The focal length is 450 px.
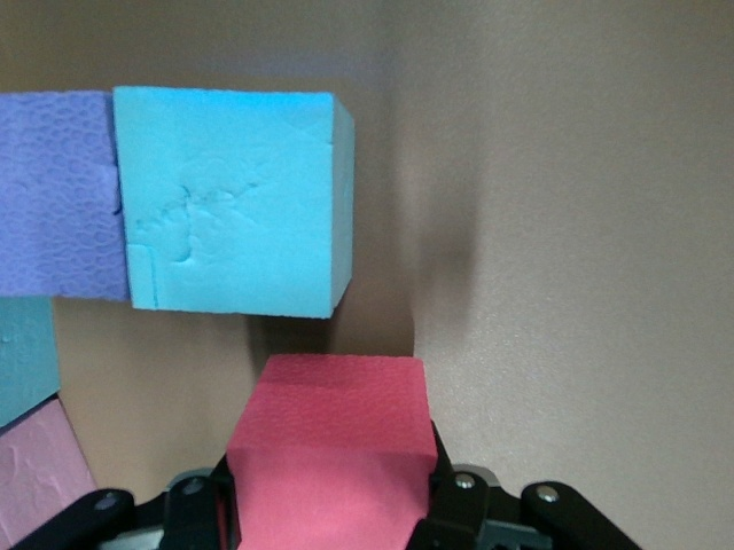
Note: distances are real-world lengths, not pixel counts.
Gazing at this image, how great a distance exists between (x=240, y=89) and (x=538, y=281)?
13.9 cm

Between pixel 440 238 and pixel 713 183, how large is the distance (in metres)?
0.104

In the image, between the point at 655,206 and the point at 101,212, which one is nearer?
the point at 101,212

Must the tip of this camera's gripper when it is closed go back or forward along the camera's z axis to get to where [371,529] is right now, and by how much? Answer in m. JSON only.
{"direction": "back", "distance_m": 0.040}

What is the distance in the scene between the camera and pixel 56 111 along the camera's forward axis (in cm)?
11.7

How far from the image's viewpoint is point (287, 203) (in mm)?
121

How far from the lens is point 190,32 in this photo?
0.547 ft

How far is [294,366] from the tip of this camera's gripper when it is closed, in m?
0.032

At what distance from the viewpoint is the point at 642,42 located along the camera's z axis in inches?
6.19

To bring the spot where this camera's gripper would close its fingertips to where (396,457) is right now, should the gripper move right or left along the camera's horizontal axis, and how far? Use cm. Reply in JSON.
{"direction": "right", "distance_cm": 1.8}

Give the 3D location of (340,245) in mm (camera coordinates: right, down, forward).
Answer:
(-9, -10, 140)

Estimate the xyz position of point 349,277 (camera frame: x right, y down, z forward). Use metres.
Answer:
(-0.008, 0.000, 0.171)

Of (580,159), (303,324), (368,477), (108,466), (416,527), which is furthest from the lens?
(108,466)

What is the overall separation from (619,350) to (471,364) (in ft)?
0.200

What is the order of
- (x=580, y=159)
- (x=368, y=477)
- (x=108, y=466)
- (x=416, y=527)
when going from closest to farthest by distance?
(x=416, y=527) → (x=368, y=477) → (x=580, y=159) → (x=108, y=466)

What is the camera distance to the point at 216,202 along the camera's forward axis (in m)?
0.122

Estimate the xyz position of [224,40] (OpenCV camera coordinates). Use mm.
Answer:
(-55, -90, 167)

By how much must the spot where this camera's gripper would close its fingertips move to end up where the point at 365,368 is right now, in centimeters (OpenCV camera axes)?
(0.9, -2.5, 0.2)

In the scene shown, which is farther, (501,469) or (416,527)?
(501,469)

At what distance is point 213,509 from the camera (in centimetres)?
10.3

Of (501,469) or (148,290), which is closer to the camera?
(148,290)

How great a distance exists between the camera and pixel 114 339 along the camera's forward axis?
196mm

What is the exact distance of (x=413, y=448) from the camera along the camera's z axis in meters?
0.122

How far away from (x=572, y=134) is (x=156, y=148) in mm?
143

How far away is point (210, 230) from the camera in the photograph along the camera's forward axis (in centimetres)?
12.4

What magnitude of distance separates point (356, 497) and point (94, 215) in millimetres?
107

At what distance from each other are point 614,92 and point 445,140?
0.063 meters
